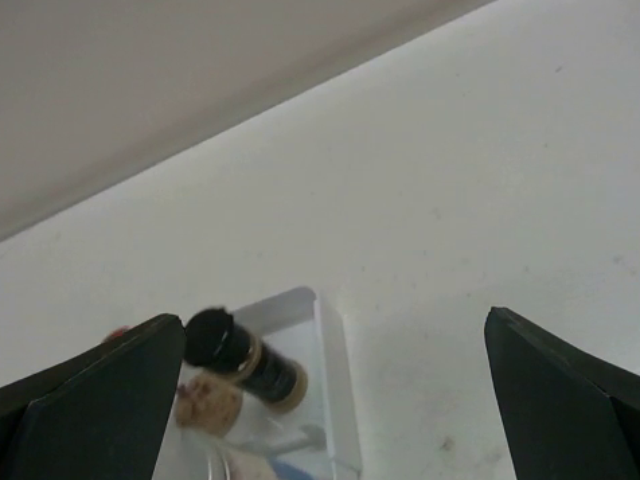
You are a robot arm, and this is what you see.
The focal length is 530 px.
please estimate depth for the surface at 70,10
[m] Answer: 0.558
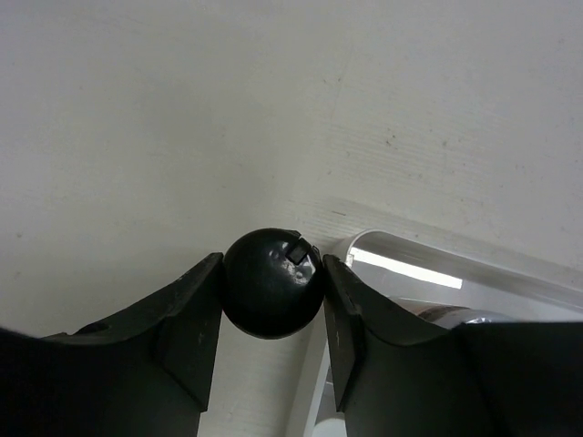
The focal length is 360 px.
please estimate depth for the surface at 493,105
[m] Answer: 0.274
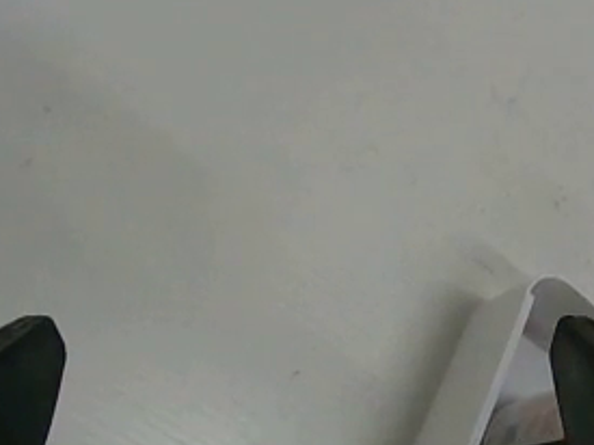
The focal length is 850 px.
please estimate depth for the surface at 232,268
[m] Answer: 0.336
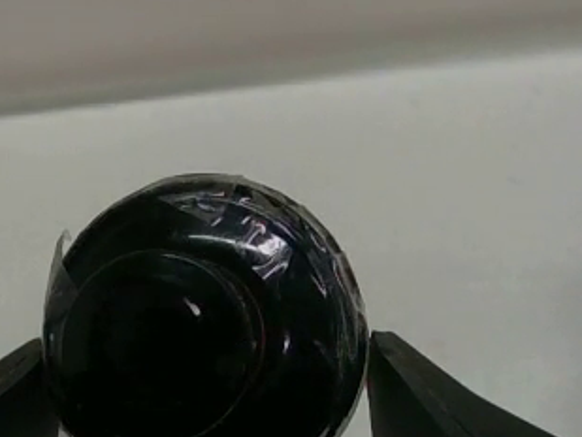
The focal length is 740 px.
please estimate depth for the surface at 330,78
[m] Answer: 0.587
